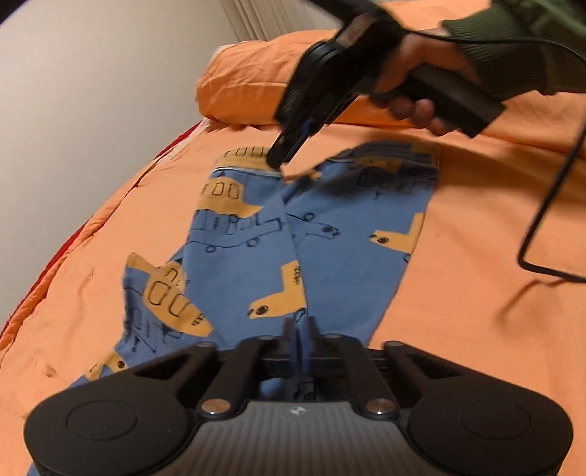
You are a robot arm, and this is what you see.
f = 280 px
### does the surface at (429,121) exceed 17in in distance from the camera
No

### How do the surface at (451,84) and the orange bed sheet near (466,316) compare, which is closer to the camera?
The closer one is the orange bed sheet near (466,316).

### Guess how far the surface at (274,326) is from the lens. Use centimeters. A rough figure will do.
About 15cm.

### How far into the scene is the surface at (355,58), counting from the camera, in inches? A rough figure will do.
Roughly 7in.

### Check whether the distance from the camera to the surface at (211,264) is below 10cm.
No

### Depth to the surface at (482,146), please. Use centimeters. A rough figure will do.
Estimated at 24cm.

